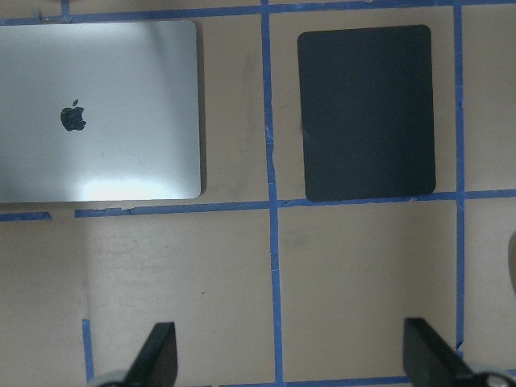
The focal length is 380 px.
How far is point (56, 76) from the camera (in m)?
0.46
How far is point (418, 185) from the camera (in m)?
0.47
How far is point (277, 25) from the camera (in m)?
0.46
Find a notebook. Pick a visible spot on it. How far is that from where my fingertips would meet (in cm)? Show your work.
Where the fingertips would meet: at (287, 328), depth ≈ 16.0 cm
Notebook: at (99, 98), depth ≈ 45.7 cm
Ahead = object depth - fingertip depth = 45.7 - 16.0 = 29.7 cm
Right of the fingertips ≈ -20.7 cm
Down from the fingertips ≈ -17.3 cm
Straight-line distance = √(ahead² + right² + down²) = √(29.7² + (-20.7)² + (-17.3)²) = 40.1 cm
